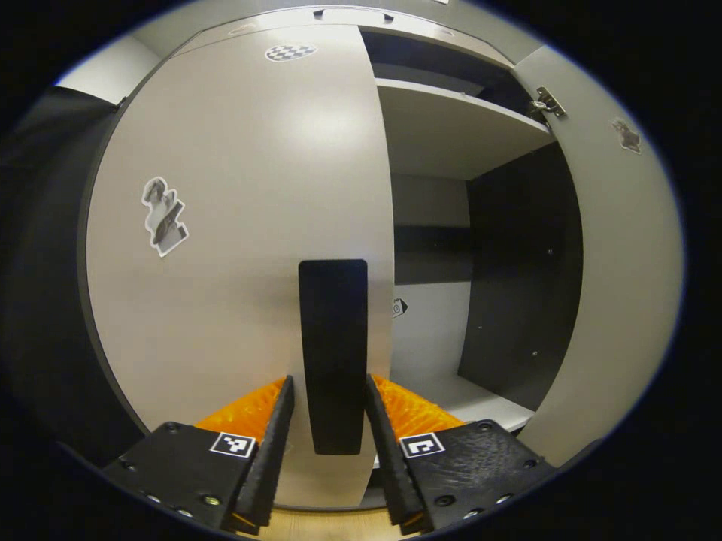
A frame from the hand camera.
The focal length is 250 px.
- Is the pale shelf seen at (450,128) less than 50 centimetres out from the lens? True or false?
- true
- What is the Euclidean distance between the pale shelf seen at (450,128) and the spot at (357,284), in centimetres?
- It comes to 27.0 centimetres.
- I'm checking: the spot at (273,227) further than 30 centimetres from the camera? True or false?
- false
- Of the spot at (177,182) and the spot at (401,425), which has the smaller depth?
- The spot at (401,425) is nearer the lens.
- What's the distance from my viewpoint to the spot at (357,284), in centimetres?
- 12.7 centimetres or so.
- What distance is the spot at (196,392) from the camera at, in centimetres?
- 12.6 centimetres from the camera.
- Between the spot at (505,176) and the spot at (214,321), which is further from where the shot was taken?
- The spot at (505,176) is the more distant one.
